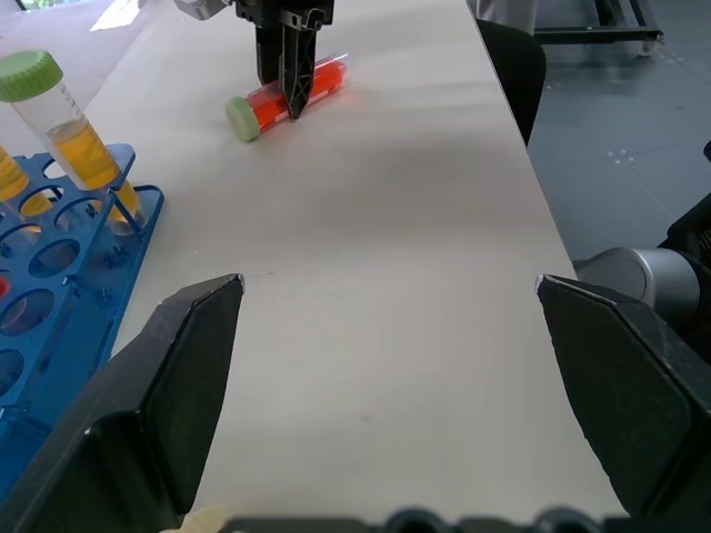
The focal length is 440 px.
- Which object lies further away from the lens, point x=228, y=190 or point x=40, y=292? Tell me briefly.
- Point x=228, y=190 is the farther one.
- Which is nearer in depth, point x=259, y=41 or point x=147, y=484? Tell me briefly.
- Point x=147, y=484, by the look of it.
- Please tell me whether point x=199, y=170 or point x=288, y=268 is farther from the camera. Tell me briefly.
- Point x=199, y=170 is further.
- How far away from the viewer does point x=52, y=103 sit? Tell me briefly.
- 23.4 cm.
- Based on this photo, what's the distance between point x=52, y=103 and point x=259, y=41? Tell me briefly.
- Roughly 15.5 cm in a straight line.
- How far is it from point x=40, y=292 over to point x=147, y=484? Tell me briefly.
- 20.9 cm or so.
